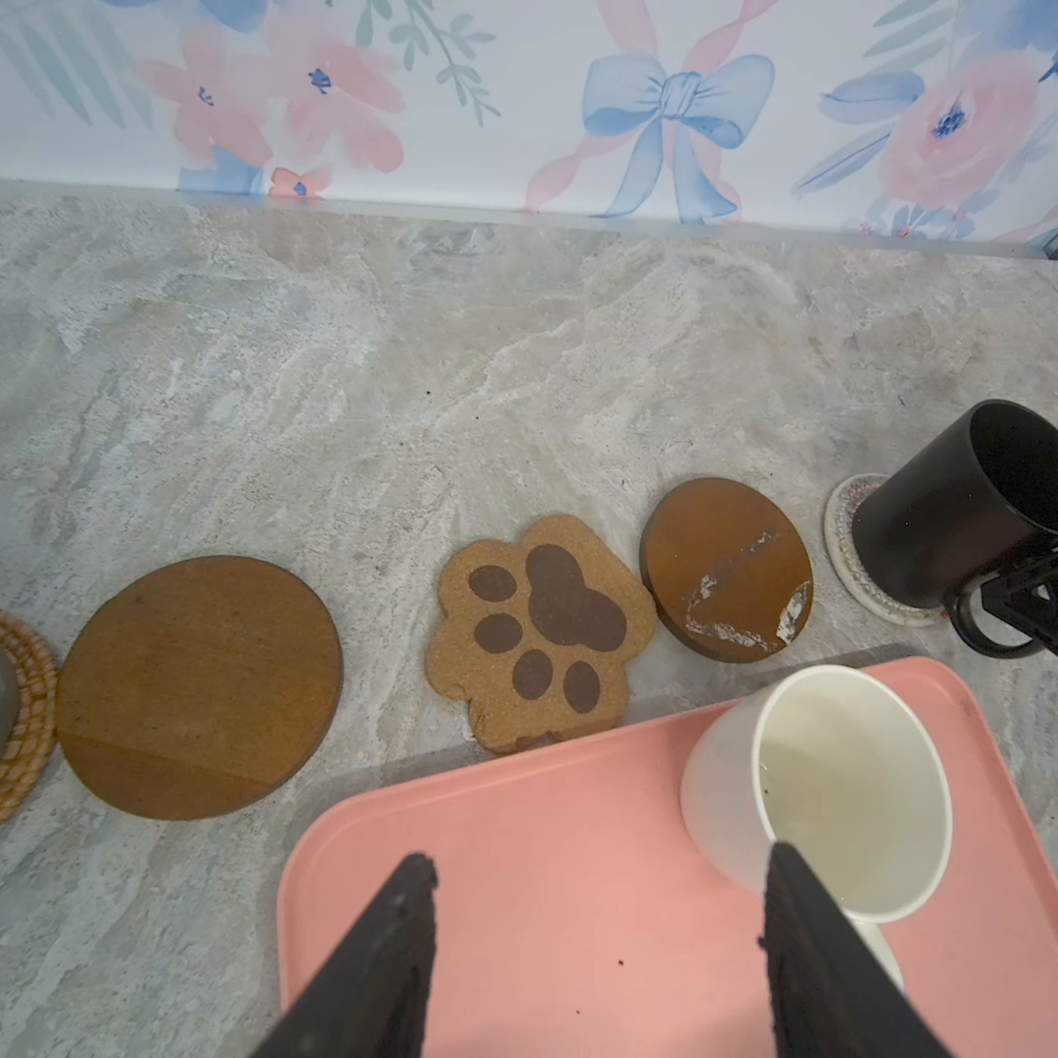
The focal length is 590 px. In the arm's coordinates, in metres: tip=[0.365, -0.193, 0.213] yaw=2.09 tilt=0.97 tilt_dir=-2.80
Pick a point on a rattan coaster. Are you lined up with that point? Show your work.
Rattan coaster: pixel (28, 743)
Where the gripper would land if lowered vertically: (484, 871)
Gap right in the image ~ -0.184 m
Gap up in the image ~ 0.043 m
Image right, in the arm's axes = (cos(yaw), sin(yaw)) = (cos(2.09), sin(2.09)) = (-0.496, 0.868)
Image up, in the arm's axes = (-sin(yaw), cos(yaw)) = (-0.868, -0.496)
Move = gap right * image right + gap up * image up = -0.184 * (-0.496, 0.868) + 0.043 * (-0.868, -0.496) = (0.054, -0.181) m
Target = tip + move = (0.365, -0.193) + (0.054, -0.181) = (0.419, -0.374) m
Length of the move = sqrt(0.054**2 + (-0.181)**2) = 0.189 m
Lined up (within 0.02 m)? 0.189 >= 0.02, so no
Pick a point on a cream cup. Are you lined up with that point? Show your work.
Cream cup: pixel (821, 787)
Where the gripper would land if lowered vertically: (484, 871)
Gap right in the image ~ 0.146 m
Gap up in the image ~ 0.030 m
Image right, in the arm's axes = (cos(yaw), sin(yaw)) = (cos(2.09), sin(2.09)) = (-0.496, 0.868)
Image up, in the arm's axes = (-sin(yaw), cos(yaw)) = (-0.868, -0.496)
Move = gap right * image right + gap up * image up = 0.146 * (-0.496, 0.868) + 0.030 * (-0.868, -0.496) = (-0.098, 0.112) m
Target = tip + move = (0.365, -0.193) + (-0.098, 0.112) = (0.267, -0.081) m
Length of the move = sqrt((-0.098)**2 + 0.112**2) = 0.149 m
Lined up (within 0.02 m)? 0.149 >= 0.02, so no
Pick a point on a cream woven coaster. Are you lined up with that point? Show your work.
Cream woven coaster: pixel (847, 523)
Where the gripper would land if lowered vertically: (484, 871)
Gap right in the image ~ 0.214 m
Gap up in the image ~ 0.182 m
Image right, in the arm's axes = (cos(yaw), sin(yaw)) = (cos(2.09), sin(2.09)) = (-0.496, 0.868)
Image up, in the arm's axes = (-sin(yaw), cos(yaw)) = (-0.868, -0.496)
Move = gap right * image right + gap up * image up = 0.214 * (-0.496, 0.868) + 0.182 * (-0.868, -0.496) = (-0.264, 0.095) m
Target = tip + move = (0.365, -0.193) + (-0.264, 0.095) = (0.101, -0.098) m
Length of the move = sqrt((-0.264)**2 + 0.095**2) = 0.281 m
Lined up (within 0.02 m)? 0.281 >= 0.02, so no
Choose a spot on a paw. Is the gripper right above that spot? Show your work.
Paw: pixel (540, 631)
Where the gripper would land if lowered vertically: (484, 871)
Gap right in the image ~ 0.020 m
Gap up in the image ~ 0.101 m
Image right, in the arm's axes = (cos(yaw), sin(yaw)) = (cos(2.09), sin(2.09)) = (-0.496, 0.868)
Image up, in the arm's axes = (-sin(yaw), cos(yaw)) = (-0.868, -0.496)
Move = gap right * image right + gap up * image up = 0.020 * (-0.496, 0.868) + 0.101 * (-0.868, -0.496) = (-0.098, -0.033) m
Target = tip + move = (0.365, -0.193) + (-0.098, -0.033) = (0.267, -0.226) m
Length of the move = sqrt((-0.098)**2 + (-0.033)**2) = 0.103 m
Lined up (within 0.02 m)? 0.103 >= 0.02, so no
